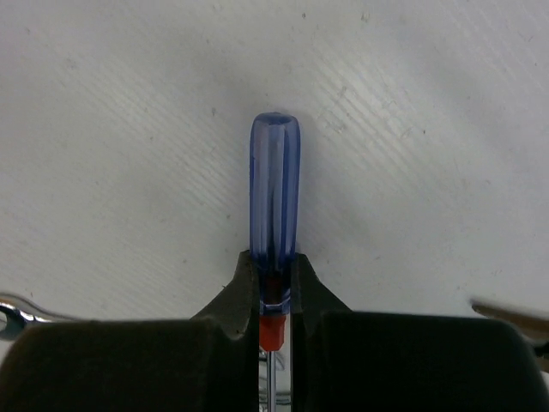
**Question:** Please report the distance between the lens and the point at x=425, y=70.
a: 8 inches
b: 5 inches
c: 3 inches
d: 13 inches
**Answer:** b: 5 inches

**Question:** What's the z-distance of the point at x=532, y=28 from the camera?
a: 2 inches
b: 10 inches
c: 5 inches
**Answer:** c: 5 inches

**Question:** From where this photo was taken, how far away is the point at x=166, y=204?
a: 27 inches
b: 6 inches
c: 12 inches
**Answer:** b: 6 inches

**Question:** Is it the point at x=276, y=269 or the point at x=446, y=389 that's farther from the camera?
a: the point at x=446, y=389
b: the point at x=276, y=269
**Answer:** b: the point at x=276, y=269

